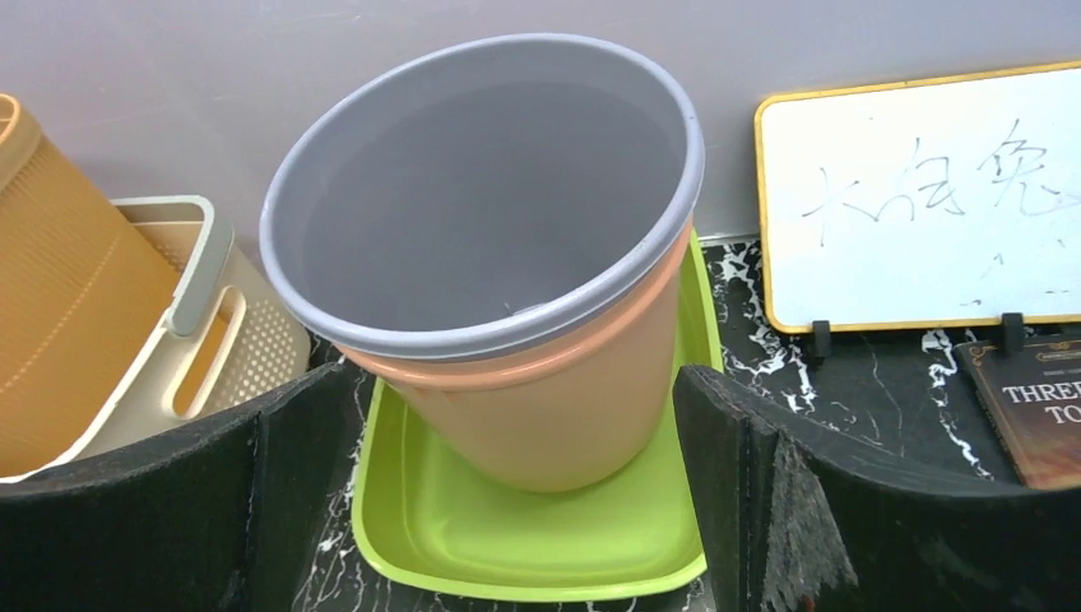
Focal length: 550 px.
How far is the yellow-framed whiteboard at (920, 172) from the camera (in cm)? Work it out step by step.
True span ≈ 21.0 cm
Opposite edges: (917, 81), (927, 326)
Span in pixels = √((927 − 917)² + (326 − 81)²) = 245 px
Distance = focal length × true span ÷ span in pixels = 550 × 21.0 ÷ 245 = 47.1 cm
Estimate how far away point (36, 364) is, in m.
0.389
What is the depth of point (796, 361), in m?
0.496
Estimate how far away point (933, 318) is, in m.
0.462
